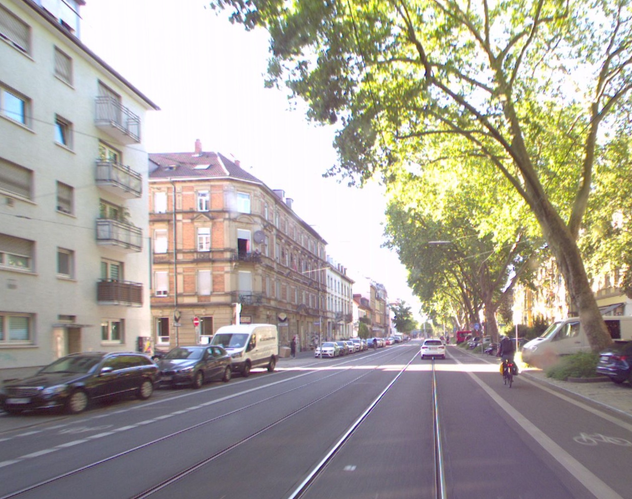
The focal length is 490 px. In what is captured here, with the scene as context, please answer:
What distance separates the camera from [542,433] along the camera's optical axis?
703 centimetres

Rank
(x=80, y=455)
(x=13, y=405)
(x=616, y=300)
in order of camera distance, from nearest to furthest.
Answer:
(x=80, y=455) → (x=13, y=405) → (x=616, y=300)

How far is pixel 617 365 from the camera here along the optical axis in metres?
11.9

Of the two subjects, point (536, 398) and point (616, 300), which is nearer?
point (536, 398)

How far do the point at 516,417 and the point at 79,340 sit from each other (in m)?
20.1

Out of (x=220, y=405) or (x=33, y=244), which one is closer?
(x=220, y=405)

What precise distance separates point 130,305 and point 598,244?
26.4 m

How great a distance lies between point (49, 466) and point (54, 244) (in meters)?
17.4

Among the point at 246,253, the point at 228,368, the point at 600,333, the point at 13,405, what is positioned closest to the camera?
the point at 13,405

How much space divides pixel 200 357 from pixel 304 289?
4100cm

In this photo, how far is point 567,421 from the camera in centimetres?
800

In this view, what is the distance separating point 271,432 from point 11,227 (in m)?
16.4

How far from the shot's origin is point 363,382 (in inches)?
661

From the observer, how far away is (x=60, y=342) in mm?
22853

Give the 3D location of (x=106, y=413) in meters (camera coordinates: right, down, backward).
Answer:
(-5.00, 4.07, -12.98)

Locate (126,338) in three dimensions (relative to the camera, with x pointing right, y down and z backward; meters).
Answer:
(-9.00, 4.54, -26.44)

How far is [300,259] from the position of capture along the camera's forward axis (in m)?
59.0

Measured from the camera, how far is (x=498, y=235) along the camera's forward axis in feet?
82.5

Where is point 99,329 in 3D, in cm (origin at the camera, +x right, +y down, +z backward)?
(-944, 377, -2459)

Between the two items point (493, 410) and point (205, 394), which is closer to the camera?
point (493, 410)

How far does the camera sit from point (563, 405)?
9.86 meters

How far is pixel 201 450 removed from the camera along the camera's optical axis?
23.4ft

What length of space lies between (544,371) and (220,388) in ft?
39.1
